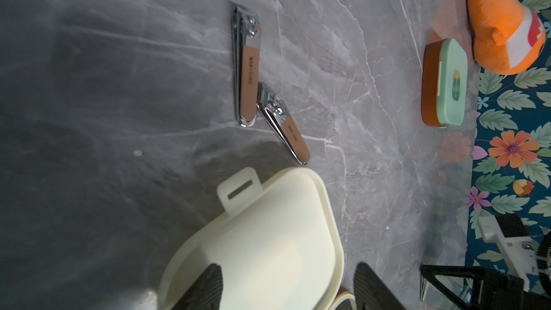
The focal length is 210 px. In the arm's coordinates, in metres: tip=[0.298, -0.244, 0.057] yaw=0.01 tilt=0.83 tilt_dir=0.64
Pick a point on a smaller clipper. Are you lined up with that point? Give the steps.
Smaller clipper: pixel (283, 123)
Where the gripper would land, going straight down: (254, 248)
Offset right in the image ≈ 0.023 m
Offset up in the image ≈ 0.068 m
Image right, in the arm's axes = (cos(yaw), sin(yaw)) = (cos(0.01), sin(0.01)) = (1.000, 0.010)
Image up, in the arm's axes = (-sin(yaw), cos(yaw)) = (-0.010, 1.000)
Move = offset right × image right + offset up × image up = 0.023 × (1.000, 0.010) + 0.068 × (-0.010, 1.000) = (0.022, 0.068) m
Target = tip + move = (0.298, -0.244) + (0.022, 0.068) = (0.320, -0.176) m
Distance to move = √(0.022² + 0.068²) = 0.071 m
Lined up (within 0.02 m)? 0.071 ≥ 0.02, so no
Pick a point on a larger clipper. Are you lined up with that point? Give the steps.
Larger clipper: pixel (246, 68)
Where the gripper would land, going straight down: (254, 248)
Offset right in the image ≈ -0.004 m
Offset up in the image ≈ 0.094 m
Image right, in the arm's axes = (cos(yaw), sin(yaw)) = (cos(0.01), sin(0.01)) = (1.000, 0.010)
Image up, in the arm's axes = (-sin(yaw), cos(yaw)) = (-0.010, 1.000)
Move = offset right × image right + offset up × image up = -0.004 × (1.000, 0.010) + 0.094 × (-0.010, 1.000) = (-0.005, 0.094) m
Target = tip + move = (0.298, -0.244) + (-0.005, 0.094) = (0.293, -0.150) m
Distance to move = √((-0.005)² + 0.094²) = 0.094 m
Lined up (within 0.02 m)? 0.094 ≥ 0.02, so no
